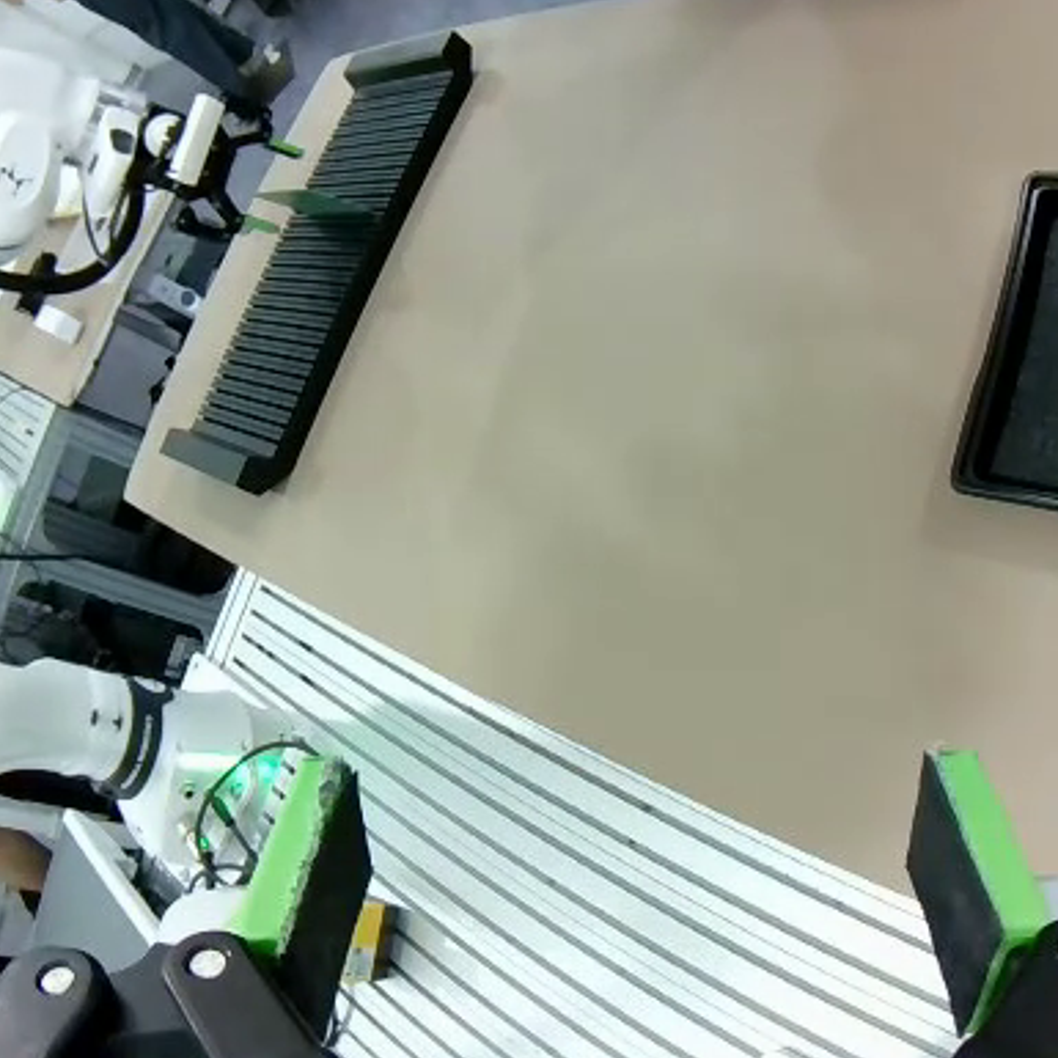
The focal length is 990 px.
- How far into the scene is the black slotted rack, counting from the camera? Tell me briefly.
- The depth of the black slotted rack is 879mm.
